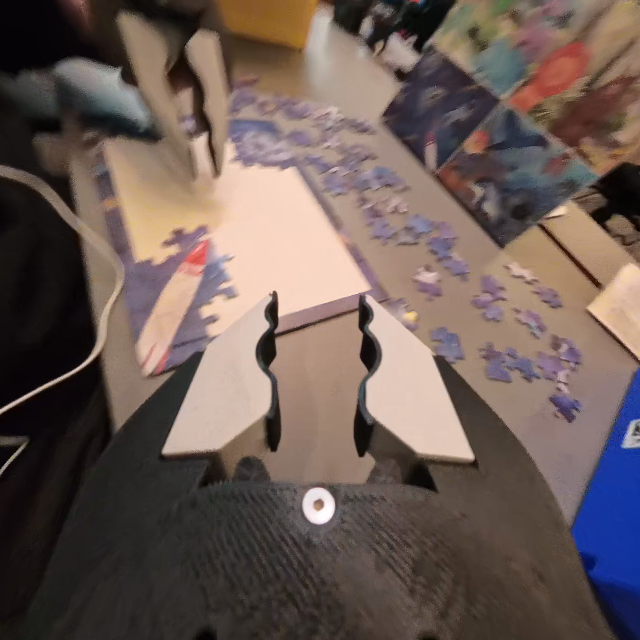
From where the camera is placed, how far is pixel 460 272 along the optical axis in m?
0.319

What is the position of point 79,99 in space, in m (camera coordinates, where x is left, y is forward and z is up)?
(0.255, 0.285, 0.234)

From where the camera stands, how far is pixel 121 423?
0.532ft

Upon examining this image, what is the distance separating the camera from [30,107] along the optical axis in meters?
0.272

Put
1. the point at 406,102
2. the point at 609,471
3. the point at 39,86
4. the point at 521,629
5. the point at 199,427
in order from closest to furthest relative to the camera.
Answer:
the point at 521,629 < the point at 199,427 < the point at 609,471 < the point at 39,86 < the point at 406,102

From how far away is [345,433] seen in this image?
0.639ft

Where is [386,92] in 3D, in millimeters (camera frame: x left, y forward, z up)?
(-131, 527, 446)

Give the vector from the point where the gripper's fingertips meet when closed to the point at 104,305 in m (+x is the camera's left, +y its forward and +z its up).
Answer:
(0.154, 0.039, -0.004)

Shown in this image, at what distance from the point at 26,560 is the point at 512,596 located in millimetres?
273

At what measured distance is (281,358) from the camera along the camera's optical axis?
20.9 centimetres

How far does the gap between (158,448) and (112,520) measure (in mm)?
15

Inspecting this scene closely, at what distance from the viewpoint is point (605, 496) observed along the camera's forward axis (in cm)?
20.9

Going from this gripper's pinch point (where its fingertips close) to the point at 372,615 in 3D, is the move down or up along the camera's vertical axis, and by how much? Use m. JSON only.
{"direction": "down", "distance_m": 0.057}

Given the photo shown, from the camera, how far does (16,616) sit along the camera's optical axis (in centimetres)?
16.0

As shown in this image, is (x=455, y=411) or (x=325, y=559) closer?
(x=325, y=559)

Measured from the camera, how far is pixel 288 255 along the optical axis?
0.855 feet

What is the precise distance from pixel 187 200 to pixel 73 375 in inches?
6.92

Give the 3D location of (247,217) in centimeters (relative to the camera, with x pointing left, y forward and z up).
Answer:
(7.3, 27.0, 10.3)

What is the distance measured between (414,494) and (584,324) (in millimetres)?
424

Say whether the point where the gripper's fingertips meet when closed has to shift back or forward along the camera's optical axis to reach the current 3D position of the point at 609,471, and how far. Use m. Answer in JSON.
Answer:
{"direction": "forward", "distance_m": 0.072}

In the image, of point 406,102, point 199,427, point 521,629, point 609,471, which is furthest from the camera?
point 406,102

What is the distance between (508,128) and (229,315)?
42.0 cm

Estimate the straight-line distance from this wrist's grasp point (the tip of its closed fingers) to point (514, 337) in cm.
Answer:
25.5

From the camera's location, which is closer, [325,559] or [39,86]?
[325,559]

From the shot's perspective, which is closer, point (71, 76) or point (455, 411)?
point (455, 411)

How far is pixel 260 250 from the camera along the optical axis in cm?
25.5

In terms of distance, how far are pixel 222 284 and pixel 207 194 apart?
0.359 feet
